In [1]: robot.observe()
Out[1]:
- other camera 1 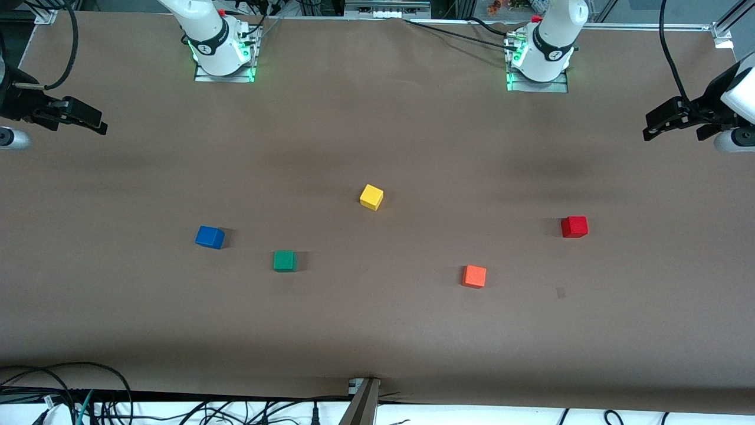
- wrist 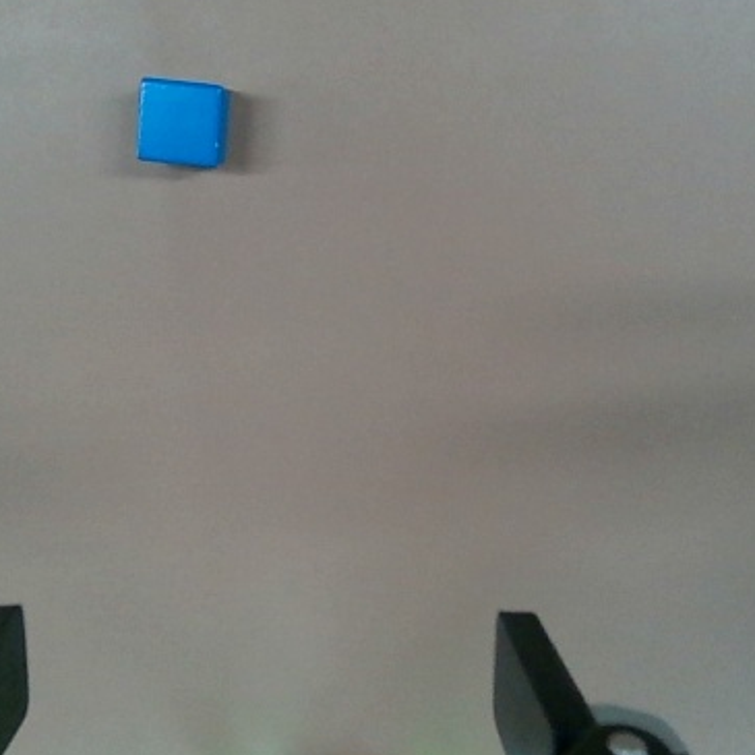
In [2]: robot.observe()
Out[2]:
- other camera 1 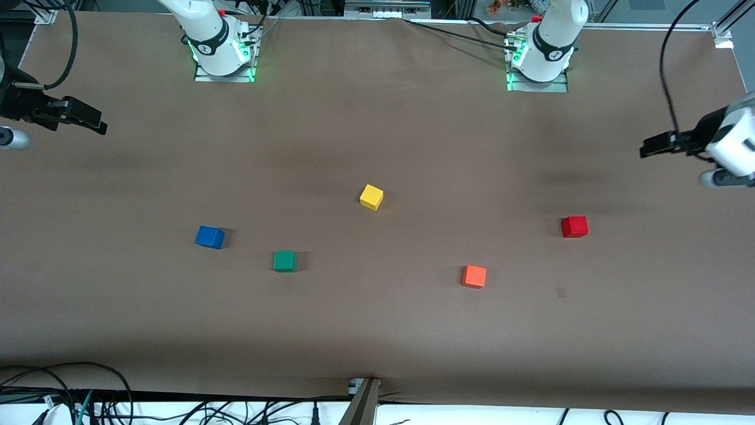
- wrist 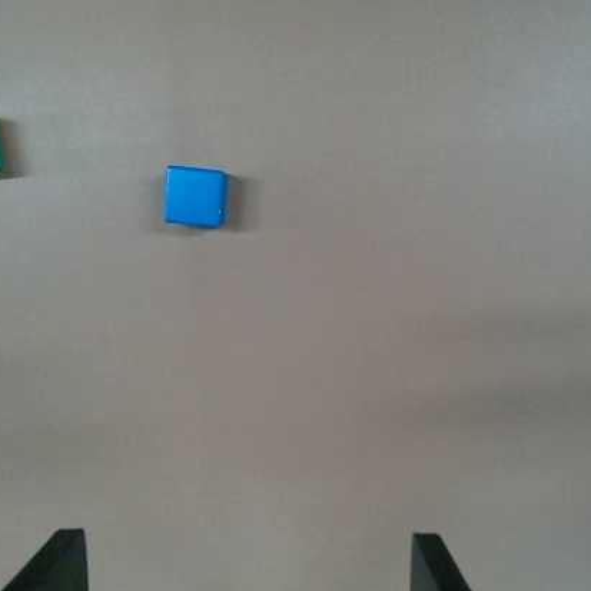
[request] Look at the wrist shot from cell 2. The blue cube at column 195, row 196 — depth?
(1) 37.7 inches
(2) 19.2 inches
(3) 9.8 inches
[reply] 2
